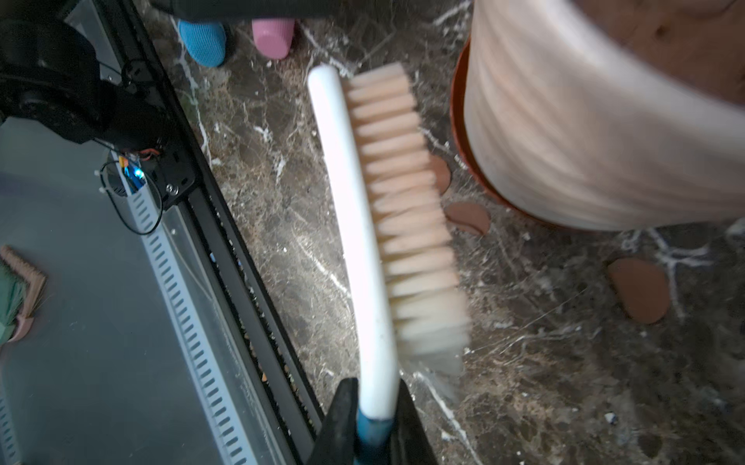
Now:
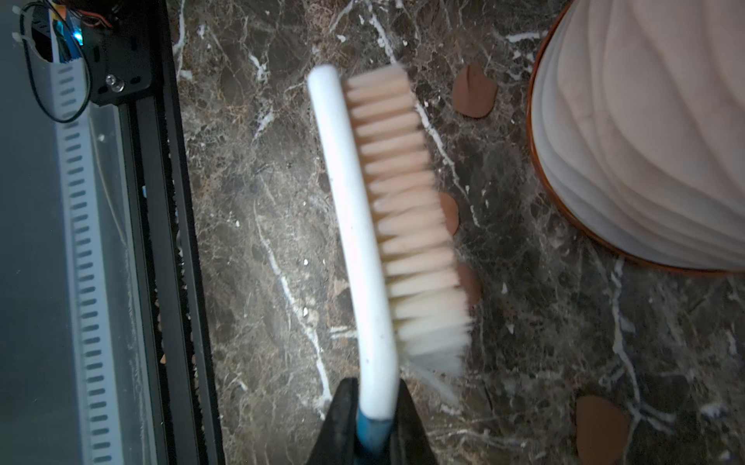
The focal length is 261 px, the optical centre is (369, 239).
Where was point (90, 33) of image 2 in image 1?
[147, 164]
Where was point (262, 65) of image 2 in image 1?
[265, 130]
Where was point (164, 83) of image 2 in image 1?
[203, 176]
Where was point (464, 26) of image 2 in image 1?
[398, 31]
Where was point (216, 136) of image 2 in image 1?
[250, 194]
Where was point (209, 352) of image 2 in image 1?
[296, 357]
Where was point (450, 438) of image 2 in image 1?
[512, 348]
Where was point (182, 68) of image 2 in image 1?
[211, 158]
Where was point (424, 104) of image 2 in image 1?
hidden
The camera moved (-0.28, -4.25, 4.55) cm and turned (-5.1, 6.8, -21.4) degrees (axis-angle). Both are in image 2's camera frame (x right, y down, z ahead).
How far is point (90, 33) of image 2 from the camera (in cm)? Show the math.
Match in image 1: (147, 164)
Lens distortion: small, but non-square pixels can throw off triangulation
Depth ~ 25.2 cm
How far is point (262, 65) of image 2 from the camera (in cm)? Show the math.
Match in image 1: (265, 130)
Lens distortion: small, but non-square pixels can throw off triangulation
Depth ~ 24.1 cm
